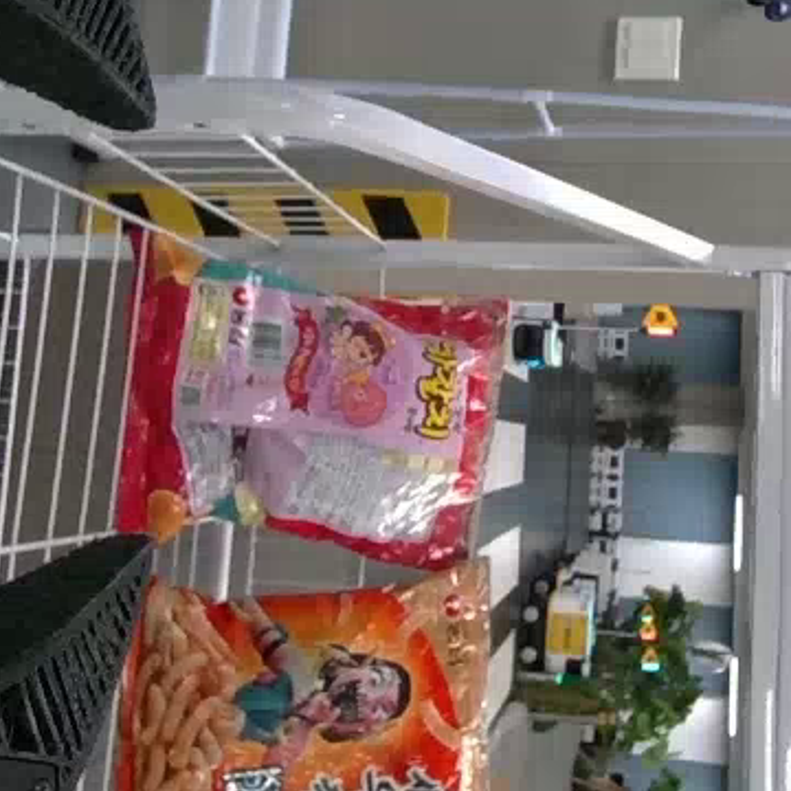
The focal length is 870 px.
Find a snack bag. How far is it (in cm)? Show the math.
Pixel: (295, 721)
Opposite edges: (120, 727), (480, 707)
Span in pixels = sqrt((480 - 120)**2 + (727 - 707)**2) = 361 px
Actual span ~ 20.4 cm
Distance = focal length * actual span / span in pixels = 870 * 20.4 / 361 = 49.2 cm
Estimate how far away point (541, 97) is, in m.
1.33
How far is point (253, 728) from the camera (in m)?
0.47
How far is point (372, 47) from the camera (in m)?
1.72
